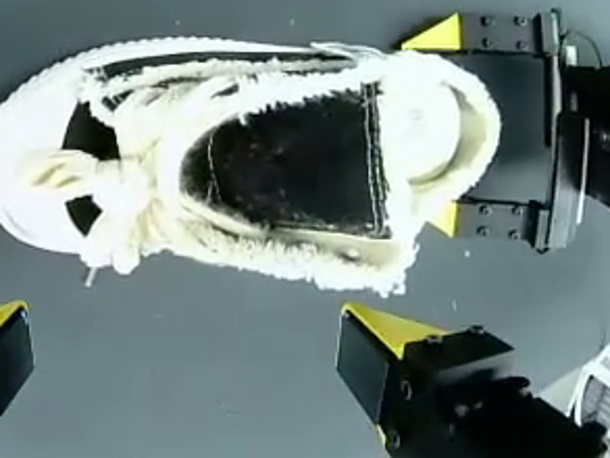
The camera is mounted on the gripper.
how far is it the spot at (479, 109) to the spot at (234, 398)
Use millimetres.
Roughly 230 mm.
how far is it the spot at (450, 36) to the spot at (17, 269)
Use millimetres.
Roughly 275 mm.
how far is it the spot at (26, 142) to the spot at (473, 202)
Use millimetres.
Roughly 229 mm.
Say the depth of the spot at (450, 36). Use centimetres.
Roughly 21.9 cm.
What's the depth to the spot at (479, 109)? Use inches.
Roughly 8.8 in.
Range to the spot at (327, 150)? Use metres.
Roughly 0.141 m.
